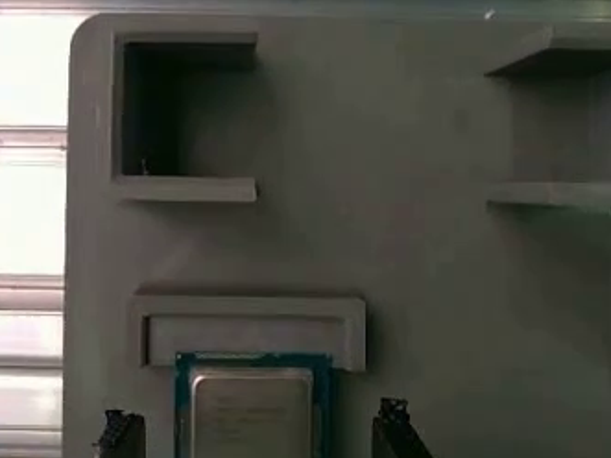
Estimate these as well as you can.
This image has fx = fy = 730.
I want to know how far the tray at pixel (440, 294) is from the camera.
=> Estimated at 20cm.
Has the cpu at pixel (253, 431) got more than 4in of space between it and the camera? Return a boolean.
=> true
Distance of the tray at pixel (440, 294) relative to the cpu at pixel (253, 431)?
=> It's about 6cm.
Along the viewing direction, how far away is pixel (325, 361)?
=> About 18cm from the camera.
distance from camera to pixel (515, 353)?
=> It's roughly 20cm from the lens.
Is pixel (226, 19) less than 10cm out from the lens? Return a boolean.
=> false
